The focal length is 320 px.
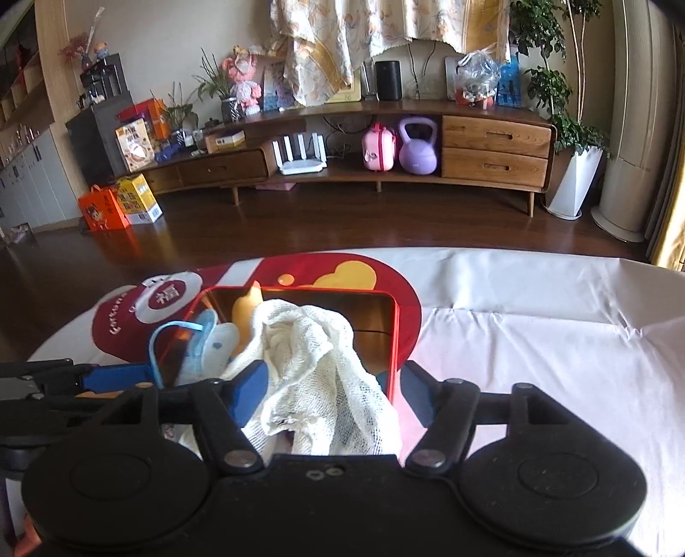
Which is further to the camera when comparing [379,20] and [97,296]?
[97,296]

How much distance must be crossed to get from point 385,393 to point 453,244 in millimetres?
1145

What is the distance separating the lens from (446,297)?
0.326 meters

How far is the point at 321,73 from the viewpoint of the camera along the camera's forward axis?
1.302m

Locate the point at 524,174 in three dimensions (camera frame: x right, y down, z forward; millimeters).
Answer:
(841, -522, 1172)

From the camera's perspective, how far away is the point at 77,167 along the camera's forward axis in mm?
1809

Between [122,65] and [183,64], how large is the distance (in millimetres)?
609

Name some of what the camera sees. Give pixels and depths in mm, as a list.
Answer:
- wooden sideboard (428, 150): 1261 mm
- white cloth (313, 351): 190 mm
- mask (210, 343): 205 mm
- white tablecloth (535, 334): 268 mm

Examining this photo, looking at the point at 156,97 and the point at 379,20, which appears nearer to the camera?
the point at 379,20

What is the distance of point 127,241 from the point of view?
5.458 feet

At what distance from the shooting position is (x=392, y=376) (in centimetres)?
19.8

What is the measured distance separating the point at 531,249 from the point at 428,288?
1.089m

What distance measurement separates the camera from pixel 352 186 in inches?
66.35

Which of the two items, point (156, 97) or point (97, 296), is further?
point (156, 97)

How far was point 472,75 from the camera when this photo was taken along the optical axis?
105.1 cm

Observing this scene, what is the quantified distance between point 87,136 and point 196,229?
3.927 feet

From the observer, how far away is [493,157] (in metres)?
1.170

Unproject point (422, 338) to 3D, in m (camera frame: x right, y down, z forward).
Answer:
(0.081, 0.043, 0.290)
